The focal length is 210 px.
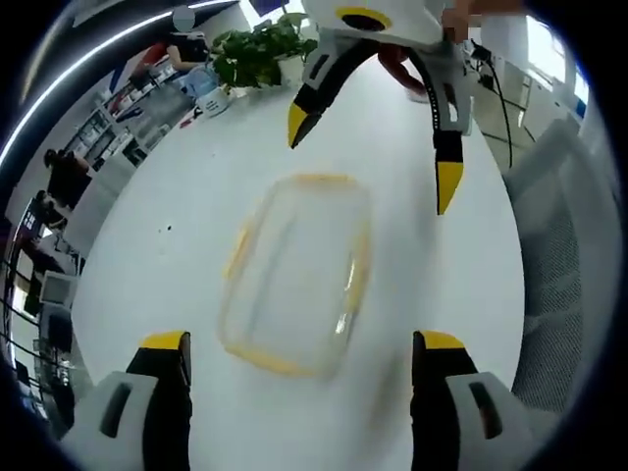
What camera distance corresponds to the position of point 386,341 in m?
0.175

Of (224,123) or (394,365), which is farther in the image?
(224,123)

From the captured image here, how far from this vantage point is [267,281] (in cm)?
24.0

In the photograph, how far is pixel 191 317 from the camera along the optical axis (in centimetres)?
23.8

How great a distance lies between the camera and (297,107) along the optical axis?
161 millimetres

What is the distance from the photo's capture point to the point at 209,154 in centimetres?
44.0

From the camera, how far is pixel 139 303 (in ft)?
0.899

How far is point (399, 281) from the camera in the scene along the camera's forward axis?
202 mm

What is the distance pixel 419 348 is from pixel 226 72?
711 mm

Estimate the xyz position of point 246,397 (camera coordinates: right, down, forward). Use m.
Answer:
(-0.070, 0.179, 0.172)

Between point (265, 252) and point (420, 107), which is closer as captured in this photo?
point (265, 252)

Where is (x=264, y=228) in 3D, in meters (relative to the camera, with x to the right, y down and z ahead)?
(-0.062, -0.013, 0.279)

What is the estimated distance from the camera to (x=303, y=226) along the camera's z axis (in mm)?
265

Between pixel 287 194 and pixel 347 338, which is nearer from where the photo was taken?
pixel 347 338

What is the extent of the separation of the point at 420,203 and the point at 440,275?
9.7 cm

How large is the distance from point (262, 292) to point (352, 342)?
0.116 metres

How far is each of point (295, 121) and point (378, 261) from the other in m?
0.167

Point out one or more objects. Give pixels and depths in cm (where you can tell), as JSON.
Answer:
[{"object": "grey mesh chair", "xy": [564, 255]}, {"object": "potted plant", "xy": [260, 49]}, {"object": "clear plastic food container", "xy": [297, 278]}, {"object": "white table", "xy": [186, 196], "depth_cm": 37.7}]
